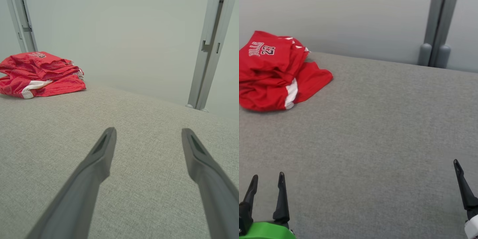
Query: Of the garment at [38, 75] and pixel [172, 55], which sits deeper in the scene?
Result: pixel [172, 55]
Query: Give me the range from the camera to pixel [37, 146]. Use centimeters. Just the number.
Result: 29.6
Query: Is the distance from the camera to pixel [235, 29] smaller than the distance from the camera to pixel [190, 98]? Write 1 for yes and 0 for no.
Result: 1
